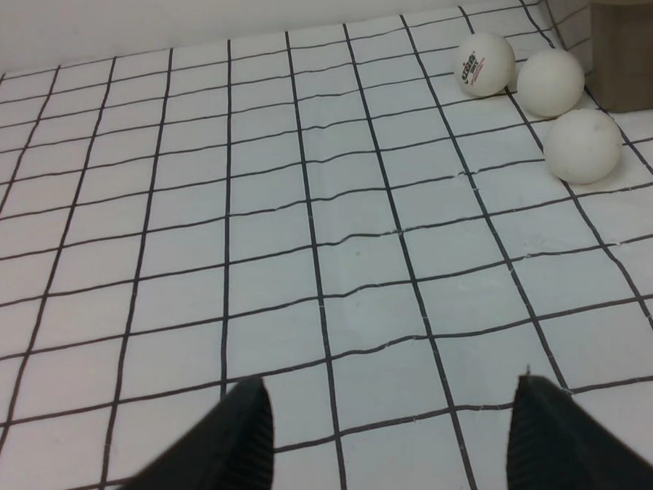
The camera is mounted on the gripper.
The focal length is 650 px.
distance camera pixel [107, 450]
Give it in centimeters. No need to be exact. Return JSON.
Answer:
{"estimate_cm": 28}
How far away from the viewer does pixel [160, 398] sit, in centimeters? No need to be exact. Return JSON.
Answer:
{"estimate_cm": 30}
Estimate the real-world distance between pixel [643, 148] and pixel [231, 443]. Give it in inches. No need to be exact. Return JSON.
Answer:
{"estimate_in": 14}
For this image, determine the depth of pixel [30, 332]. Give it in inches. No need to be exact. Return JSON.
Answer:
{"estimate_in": 13}
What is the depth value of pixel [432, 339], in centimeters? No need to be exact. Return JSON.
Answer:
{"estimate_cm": 29}
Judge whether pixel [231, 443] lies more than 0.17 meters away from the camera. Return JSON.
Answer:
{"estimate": false}
